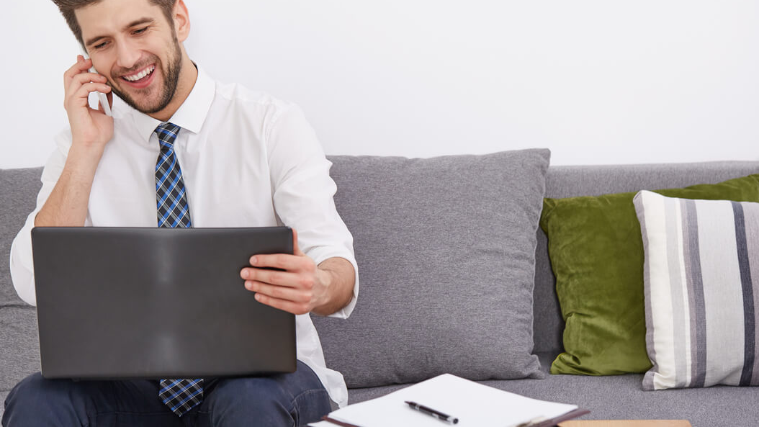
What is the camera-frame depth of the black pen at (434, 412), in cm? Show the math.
Edge pixels: (404, 401), (458, 422)
Actual span across the view ≈ 10.1 cm
Span in the image = √((458 - 404)² + (422 - 401)²) = 58 px
Focal length ≈ 1740 px
Distance from the camera = focal length · actual span / span in the image = 1740 · 10.1 / 58 = 303.0 cm
